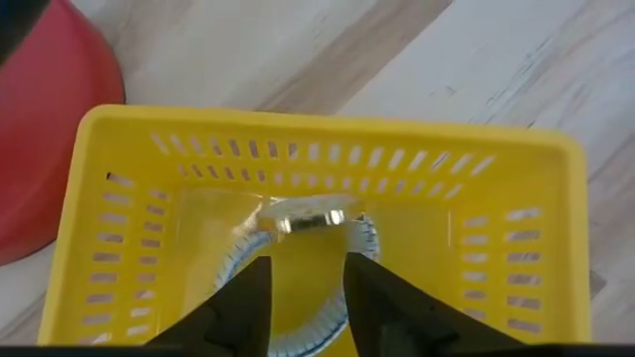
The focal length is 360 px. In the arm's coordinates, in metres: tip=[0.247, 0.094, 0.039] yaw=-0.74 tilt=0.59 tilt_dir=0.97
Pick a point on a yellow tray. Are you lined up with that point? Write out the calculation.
Yellow tray: at (322, 157)
Going straight down, the gripper lands at: (313, 275)
Gap right in the image ≈ 0.005 m
Gap up in the image ≈ 0.038 m
Image right, in the arm's axes = (cos(yaw), sin(yaw)) = (cos(-0.74), sin(-0.74)) = (0.738, -0.674)
Image up, in the arm's axes = (-sin(yaw), cos(yaw)) = (0.674, 0.738)
Move = gap right · image right + gap up · image up = 0.005 · (0.738, -0.674) + 0.038 · (0.674, 0.738) = (0.029, 0.025) m
New position = tip + move = (0.247, 0.094) + (0.029, 0.025) = (0.276, 0.119) m
Distance to move = √(0.029² + 0.025²) = 0.038 m
Lined up (within 0.02 m)? 0.038 ≥ 0.02, so no
